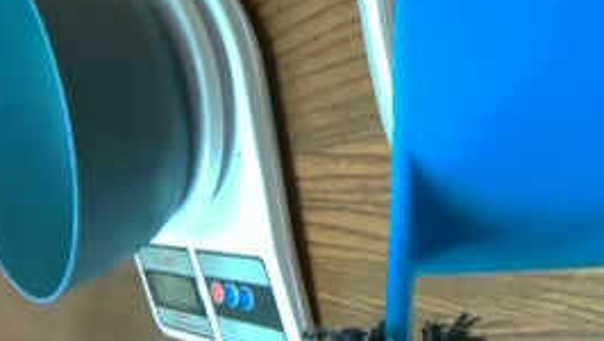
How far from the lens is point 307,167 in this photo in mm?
358

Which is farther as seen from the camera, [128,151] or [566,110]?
[128,151]

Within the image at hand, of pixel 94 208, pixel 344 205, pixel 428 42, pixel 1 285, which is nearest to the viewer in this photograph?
pixel 428 42

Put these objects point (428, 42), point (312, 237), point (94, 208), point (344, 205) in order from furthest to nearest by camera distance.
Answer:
point (312, 237) > point (344, 205) > point (94, 208) > point (428, 42)

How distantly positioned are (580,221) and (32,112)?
393 millimetres

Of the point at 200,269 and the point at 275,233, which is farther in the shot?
the point at 200,269

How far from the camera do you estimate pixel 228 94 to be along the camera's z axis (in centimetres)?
35.1

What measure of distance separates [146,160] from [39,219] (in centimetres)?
12.3

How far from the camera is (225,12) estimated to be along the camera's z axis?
0.35 meters

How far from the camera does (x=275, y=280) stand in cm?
36.2

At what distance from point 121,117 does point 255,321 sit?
0.440ft

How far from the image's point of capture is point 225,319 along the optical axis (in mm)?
415

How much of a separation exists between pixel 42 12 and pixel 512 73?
0.25m

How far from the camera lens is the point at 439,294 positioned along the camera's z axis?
304mm

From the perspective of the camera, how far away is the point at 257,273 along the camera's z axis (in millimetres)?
372

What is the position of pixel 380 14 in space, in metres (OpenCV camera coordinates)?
(0.021, -0.042, 0.198)

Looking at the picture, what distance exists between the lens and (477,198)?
94 millimetres

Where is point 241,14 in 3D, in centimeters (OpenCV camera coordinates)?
(-2.8, -7.4, 35.4)

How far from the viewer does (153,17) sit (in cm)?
34.2

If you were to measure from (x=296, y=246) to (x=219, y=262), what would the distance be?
0.05 metres

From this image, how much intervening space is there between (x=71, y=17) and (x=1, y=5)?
0.12 m

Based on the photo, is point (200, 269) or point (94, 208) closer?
point (94, 208)

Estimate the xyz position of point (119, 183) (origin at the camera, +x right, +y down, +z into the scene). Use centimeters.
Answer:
(-7.4, 0.4, 32.0)
